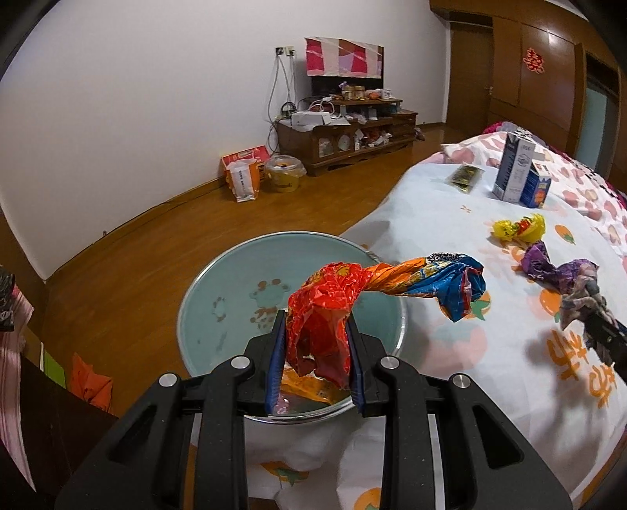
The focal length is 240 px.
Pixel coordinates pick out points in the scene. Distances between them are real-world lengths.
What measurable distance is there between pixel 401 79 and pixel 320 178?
1982mm

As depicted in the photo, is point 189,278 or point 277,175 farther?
point 277,175

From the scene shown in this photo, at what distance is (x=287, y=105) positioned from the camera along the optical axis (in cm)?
174.1

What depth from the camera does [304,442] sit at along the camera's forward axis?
0.293 m

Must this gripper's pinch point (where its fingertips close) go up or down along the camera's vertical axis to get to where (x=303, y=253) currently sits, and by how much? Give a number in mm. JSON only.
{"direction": "up", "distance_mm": 41}

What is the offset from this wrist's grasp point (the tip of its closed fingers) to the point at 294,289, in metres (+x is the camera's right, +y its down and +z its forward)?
(-0.028, 0.011, 0.227)

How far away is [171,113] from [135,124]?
274 mm

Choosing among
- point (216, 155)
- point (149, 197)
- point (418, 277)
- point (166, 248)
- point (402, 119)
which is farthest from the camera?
point (402, 119)

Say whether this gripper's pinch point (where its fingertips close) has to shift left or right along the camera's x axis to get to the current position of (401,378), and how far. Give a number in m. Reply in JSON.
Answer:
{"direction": "right", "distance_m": 0.027}

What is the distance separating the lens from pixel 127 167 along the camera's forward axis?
4.055ft

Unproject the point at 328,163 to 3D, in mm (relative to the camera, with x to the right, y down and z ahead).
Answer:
(115, -724, 1742)

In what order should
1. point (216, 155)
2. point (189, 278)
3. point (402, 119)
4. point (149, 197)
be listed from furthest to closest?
1. point (402, 119)
2. point (216, 155)
3. point (149, 197)
4. point (189, 278)

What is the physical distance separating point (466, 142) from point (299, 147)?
3.935 ft

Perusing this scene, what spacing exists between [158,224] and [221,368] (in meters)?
1.790

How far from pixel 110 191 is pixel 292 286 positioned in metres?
1.751

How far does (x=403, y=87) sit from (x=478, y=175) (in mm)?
2914

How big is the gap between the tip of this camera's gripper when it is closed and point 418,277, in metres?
0.065

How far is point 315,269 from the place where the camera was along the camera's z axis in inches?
12.85

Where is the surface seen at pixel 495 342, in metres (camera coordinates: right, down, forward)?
(0.158, 0.073, 0.156)

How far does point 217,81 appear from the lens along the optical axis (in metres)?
1.304

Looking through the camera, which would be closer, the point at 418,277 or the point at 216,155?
the point at 418,277

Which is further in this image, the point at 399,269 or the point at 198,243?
the point at 198,243

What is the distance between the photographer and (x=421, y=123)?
9.739 feet

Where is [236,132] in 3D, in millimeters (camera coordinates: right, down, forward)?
(-605, -980, 1638)

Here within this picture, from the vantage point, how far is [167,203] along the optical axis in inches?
61.88

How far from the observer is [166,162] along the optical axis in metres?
1.427

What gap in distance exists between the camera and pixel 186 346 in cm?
19.2
